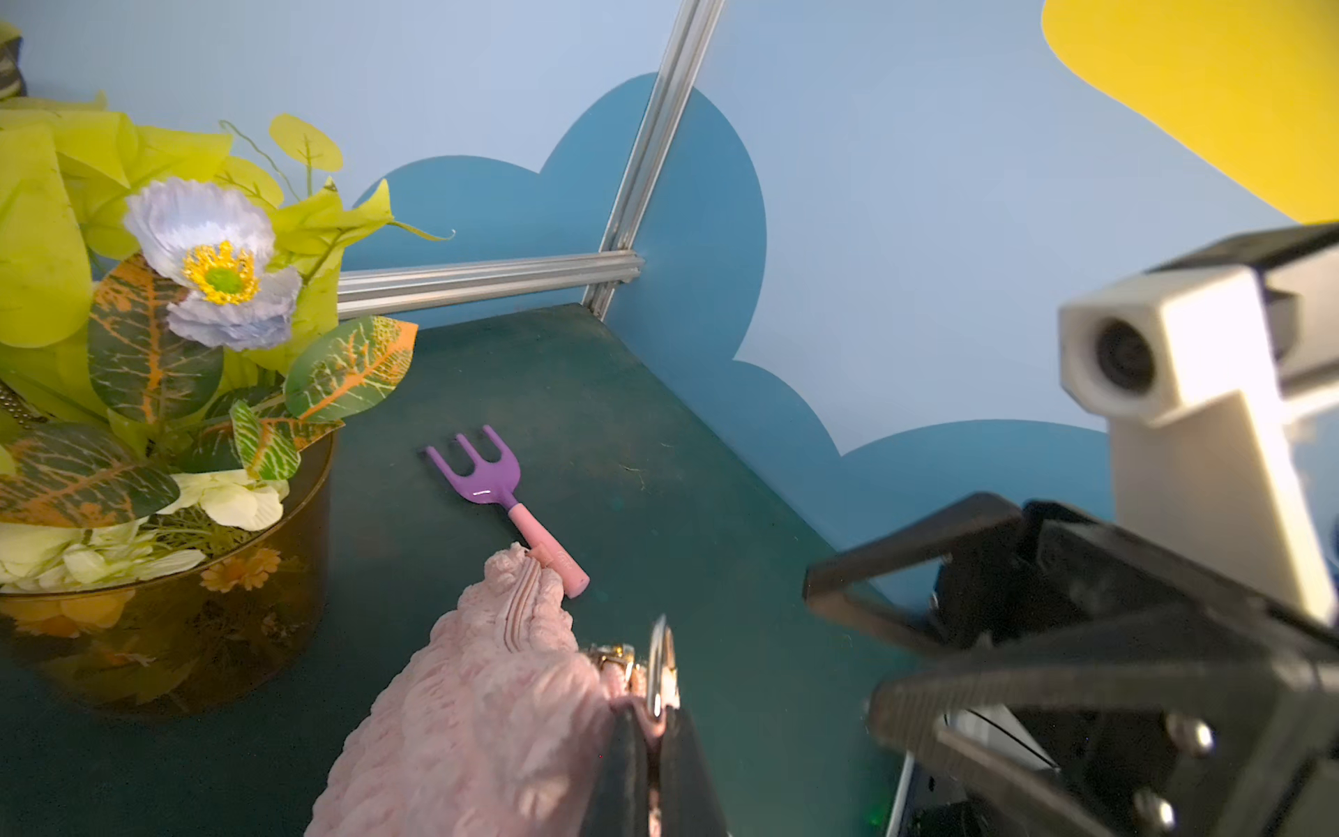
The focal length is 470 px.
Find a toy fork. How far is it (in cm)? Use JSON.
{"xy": [490, 483], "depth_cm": 45.4}
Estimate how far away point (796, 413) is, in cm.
68.4
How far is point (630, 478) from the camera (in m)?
0.56
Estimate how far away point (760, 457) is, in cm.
74.3
